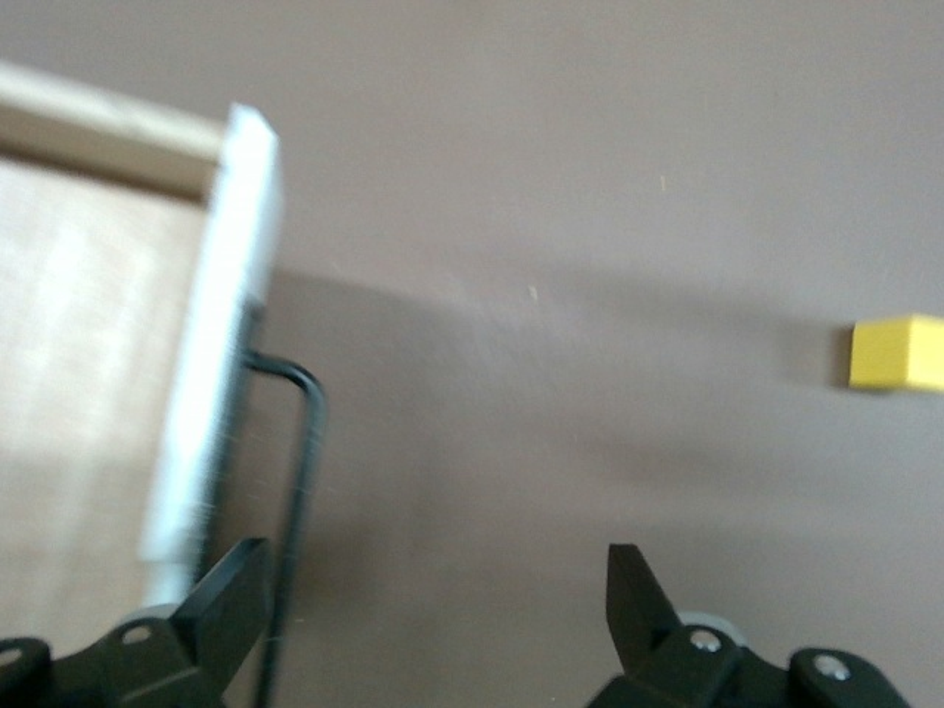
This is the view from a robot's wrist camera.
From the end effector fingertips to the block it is 41.8 cm.
